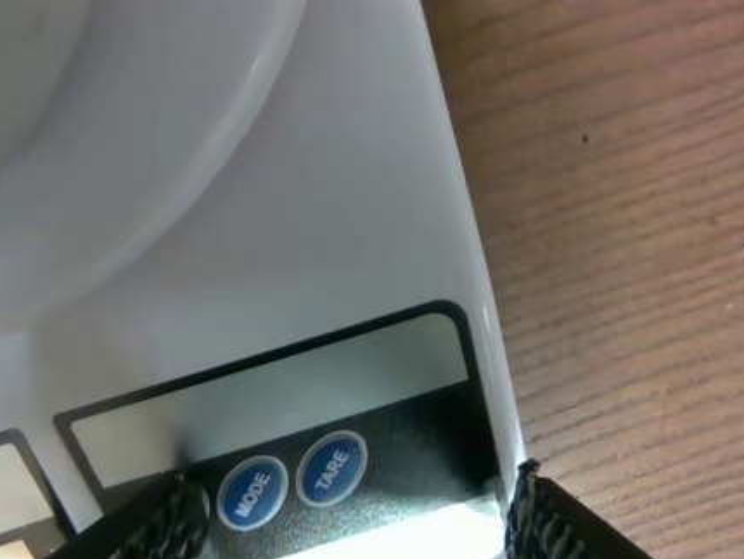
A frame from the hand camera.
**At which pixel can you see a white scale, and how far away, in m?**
322,260, 0.09 metres

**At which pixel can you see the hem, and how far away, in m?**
not in this picture

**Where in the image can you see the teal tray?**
not in the image

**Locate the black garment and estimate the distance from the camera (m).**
can't see any black garment

